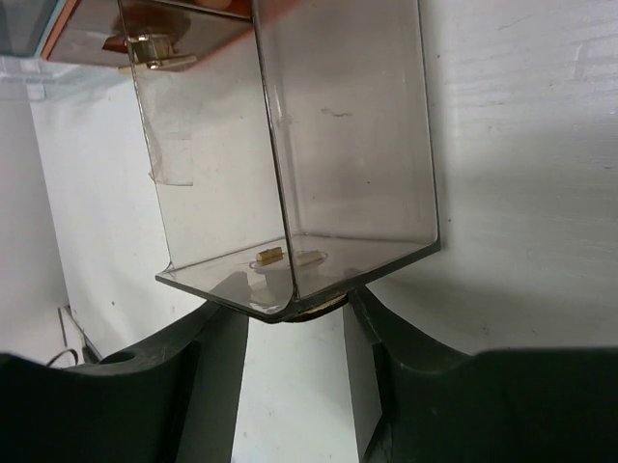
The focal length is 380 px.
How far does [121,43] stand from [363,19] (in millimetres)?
110

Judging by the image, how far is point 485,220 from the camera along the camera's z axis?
0.11 m

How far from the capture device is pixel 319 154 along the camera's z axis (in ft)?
0.51

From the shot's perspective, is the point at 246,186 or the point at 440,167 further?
the point at 246,186

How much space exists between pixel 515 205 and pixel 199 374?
9.3 cm

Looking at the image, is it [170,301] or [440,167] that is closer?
[440,167]

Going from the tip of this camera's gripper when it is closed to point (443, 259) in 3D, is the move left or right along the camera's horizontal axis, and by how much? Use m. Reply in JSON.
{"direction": "right", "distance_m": 0.049}

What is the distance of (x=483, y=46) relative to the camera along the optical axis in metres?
0.10

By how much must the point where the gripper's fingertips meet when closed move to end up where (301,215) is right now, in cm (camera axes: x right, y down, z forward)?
(0.1, -2.8, 2.1)

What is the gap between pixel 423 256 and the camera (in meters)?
0.12

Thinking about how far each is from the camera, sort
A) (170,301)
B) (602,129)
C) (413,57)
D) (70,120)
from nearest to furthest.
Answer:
(602,129), (413,57), (170,301), (70,120)

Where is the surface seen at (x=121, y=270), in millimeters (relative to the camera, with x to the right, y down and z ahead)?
(-211, 40, 421)

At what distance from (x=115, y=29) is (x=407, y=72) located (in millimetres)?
122

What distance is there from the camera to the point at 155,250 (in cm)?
32.6

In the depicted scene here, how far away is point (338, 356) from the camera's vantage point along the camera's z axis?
0.574 feet

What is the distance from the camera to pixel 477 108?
10.9cm

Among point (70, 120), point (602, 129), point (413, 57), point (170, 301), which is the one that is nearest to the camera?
point (602, 129)

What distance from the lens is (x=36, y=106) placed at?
1.994ft

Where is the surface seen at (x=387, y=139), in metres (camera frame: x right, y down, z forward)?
(0.027, -0.033, 0.132)

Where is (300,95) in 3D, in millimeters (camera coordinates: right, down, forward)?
(-4, -57, 155)

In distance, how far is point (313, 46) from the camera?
0.15m

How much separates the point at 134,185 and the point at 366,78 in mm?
267

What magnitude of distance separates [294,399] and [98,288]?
427 mm

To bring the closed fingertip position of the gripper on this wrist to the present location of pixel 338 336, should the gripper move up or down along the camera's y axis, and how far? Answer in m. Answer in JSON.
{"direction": "down", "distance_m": 0.027}

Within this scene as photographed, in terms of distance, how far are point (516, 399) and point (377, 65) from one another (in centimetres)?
12.3

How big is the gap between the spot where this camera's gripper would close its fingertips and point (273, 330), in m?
0.07

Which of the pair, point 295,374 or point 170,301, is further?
point 170,301
